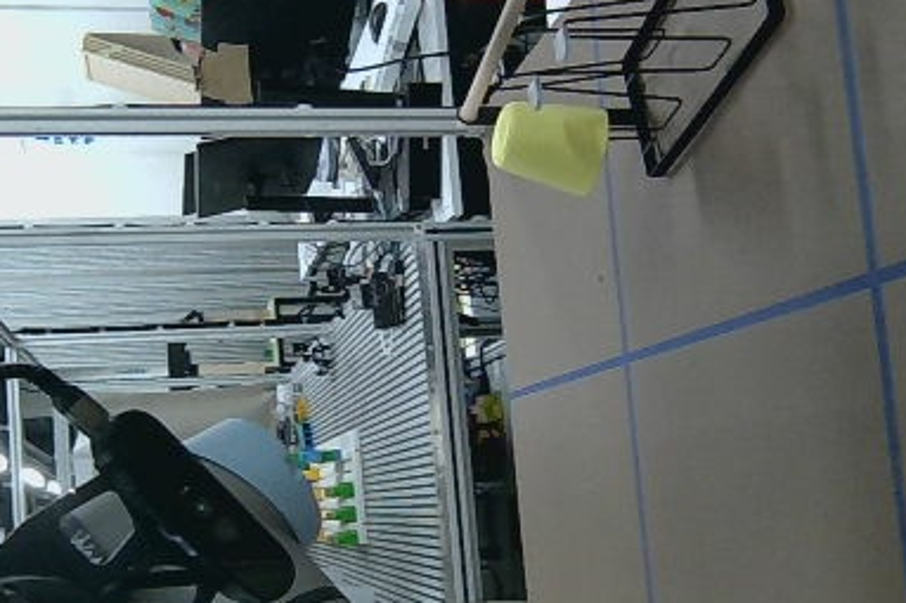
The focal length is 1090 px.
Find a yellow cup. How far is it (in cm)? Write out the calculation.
Position in the image: (549, 145)
Endpoints: (497, 125), (604, 156)
Size in the image = √((604 - 497)² + (156 - 125)²) = 111 px
Physical size ≈ 9.4 cm
Depth = focal length · physical size / size in the image = 1090 · 9.4 / 111 = 92.3 cm
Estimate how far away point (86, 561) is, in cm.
38.5
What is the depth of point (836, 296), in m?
0.752
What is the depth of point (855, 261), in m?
0.728
